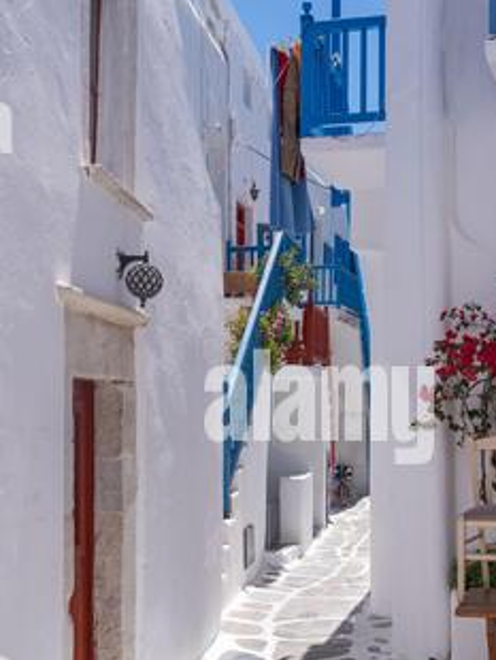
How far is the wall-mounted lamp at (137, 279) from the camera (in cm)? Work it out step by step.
Endpoints: (118, 250), (152, 299)
Physical size ≈ 36.0 cm
Size in pixels = √((152 − 118)² + (299 − 250)²) = 60 px
Focal length ≈ 870 px
Distance from the camera = focal length × physical size / size in pixels = 870 × 36.0 / 60 = 522.0 cm
